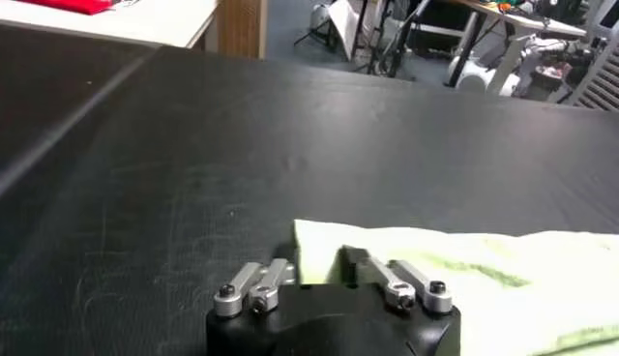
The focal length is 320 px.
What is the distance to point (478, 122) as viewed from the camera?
469mm

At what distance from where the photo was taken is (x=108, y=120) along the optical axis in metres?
0.322

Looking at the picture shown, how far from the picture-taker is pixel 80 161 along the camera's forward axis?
269 mm

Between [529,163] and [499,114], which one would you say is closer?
[529,163]

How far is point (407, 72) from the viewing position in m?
3.039

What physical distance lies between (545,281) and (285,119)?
293 mm

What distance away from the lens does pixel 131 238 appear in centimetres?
21.7

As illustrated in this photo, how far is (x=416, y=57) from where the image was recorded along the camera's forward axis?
11.449 feet

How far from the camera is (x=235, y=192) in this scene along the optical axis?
270mm

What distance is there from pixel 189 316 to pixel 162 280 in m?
0.032

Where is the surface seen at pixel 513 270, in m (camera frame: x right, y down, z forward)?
(0.151, 0.068, 0.235)

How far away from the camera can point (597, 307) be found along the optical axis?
217 millimetres

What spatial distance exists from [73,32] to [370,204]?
534 mm

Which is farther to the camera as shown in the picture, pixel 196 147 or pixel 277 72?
pixel 277 72

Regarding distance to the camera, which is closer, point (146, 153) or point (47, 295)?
point (47, 295)

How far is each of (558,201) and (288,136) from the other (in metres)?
0.305

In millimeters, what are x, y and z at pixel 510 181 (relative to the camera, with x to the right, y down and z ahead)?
(230, 3, 362)

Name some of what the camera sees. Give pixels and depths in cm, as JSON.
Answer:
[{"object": "cloth", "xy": [483, 276], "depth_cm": 23.1}]
